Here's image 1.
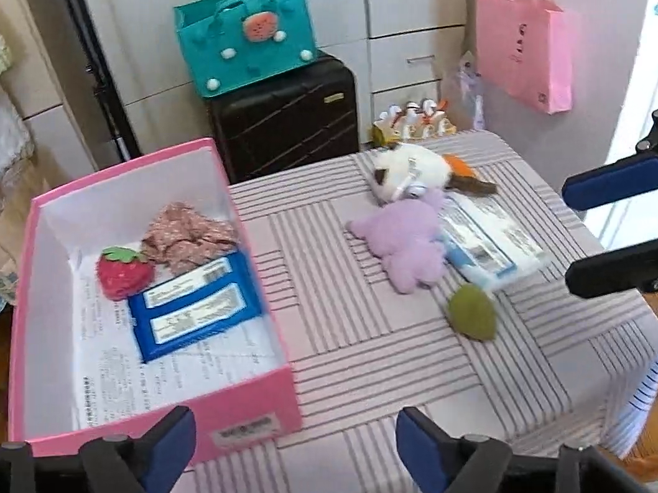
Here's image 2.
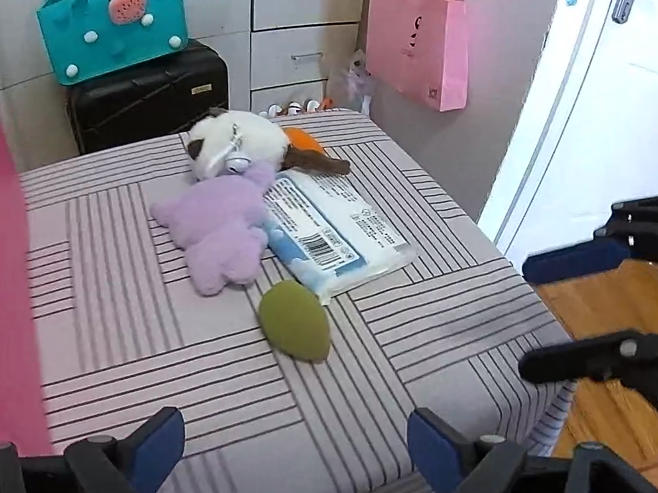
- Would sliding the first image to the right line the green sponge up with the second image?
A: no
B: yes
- A
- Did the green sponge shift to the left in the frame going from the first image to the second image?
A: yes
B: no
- A
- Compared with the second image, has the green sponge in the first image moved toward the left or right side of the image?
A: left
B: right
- B
